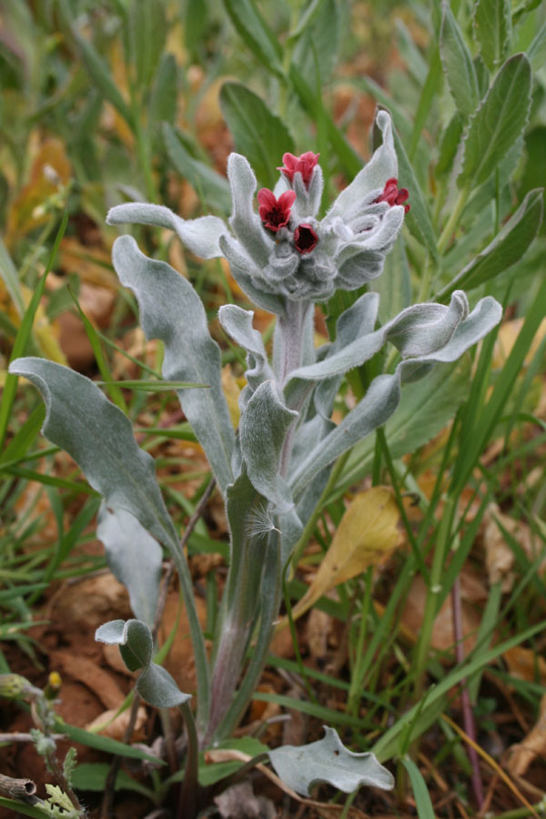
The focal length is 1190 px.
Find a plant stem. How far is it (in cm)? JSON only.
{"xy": [263, 635], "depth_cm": 36.4}
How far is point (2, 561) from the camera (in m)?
0.43
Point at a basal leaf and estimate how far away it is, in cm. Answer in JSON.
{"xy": [99, 443], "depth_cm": 36.0}
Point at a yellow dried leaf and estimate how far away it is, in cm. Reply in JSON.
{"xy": [357, 543], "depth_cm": 39.1}
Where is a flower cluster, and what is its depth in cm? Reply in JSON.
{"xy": [296, 228], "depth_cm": 33.1}
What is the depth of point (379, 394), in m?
0.35
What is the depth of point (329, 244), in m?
0.33
